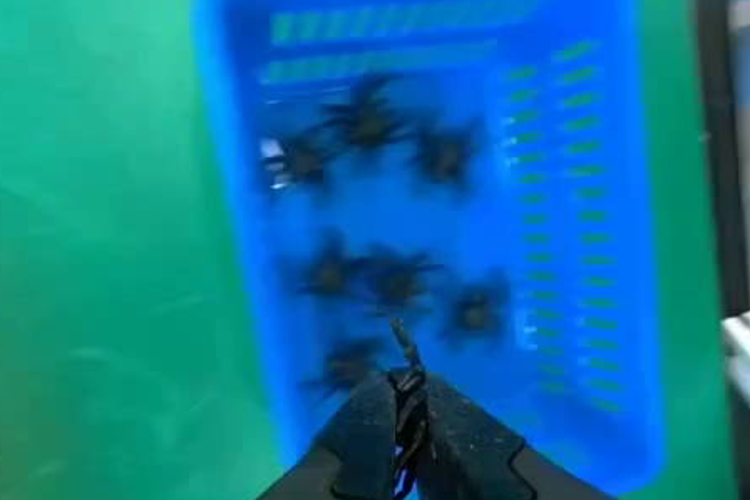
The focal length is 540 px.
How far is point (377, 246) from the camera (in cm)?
18.8
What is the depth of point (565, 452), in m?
0.18
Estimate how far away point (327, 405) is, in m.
0.19
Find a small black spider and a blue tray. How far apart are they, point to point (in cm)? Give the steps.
Small black spider: pixel (352, 365), depth ~ 19.1 cm
Blue tray: pixel (508, 69), depth ~ 18.1 cm
Difference across the image ~ 11.3 cm
Depth difference = 19.1 - 18.1 = 1.0 cm
Straight-line distance = sqrt(difference across the image**2 + depth difference**2) = sqrt(11.3**2 + 1.0**2) = 11.3 cm
